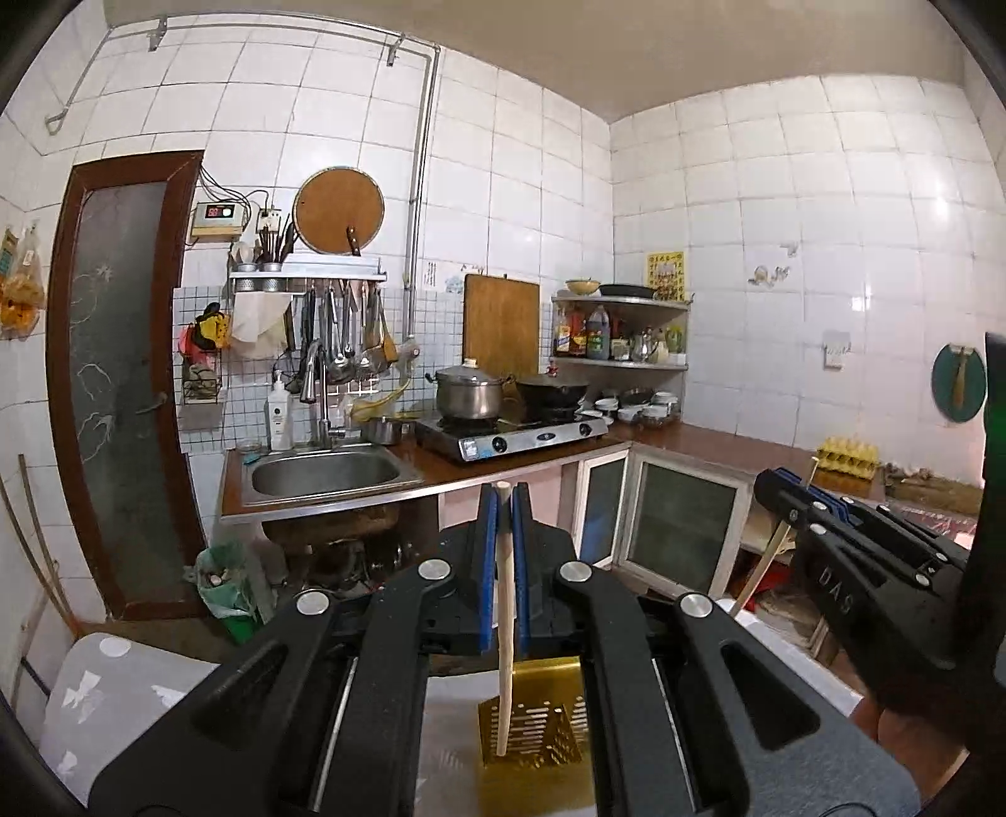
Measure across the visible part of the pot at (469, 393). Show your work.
Real size ≈ 22.8 cm
Edges: (437, 389), (502, 389)
Size in pixels = 502 − 437 = 65 px
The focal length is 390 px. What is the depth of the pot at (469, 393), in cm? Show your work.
Depth = focal length × real size / size in pixels = 390 × 22.8 / 65 = 136.8 cm
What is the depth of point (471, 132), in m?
1.559
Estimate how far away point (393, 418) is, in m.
1.487
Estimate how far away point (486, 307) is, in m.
1.740
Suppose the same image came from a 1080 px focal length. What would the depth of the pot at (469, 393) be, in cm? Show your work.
Depth = focal length × real size / size in pixels = 1080 × 22.8 / 65 = 378.8 cm
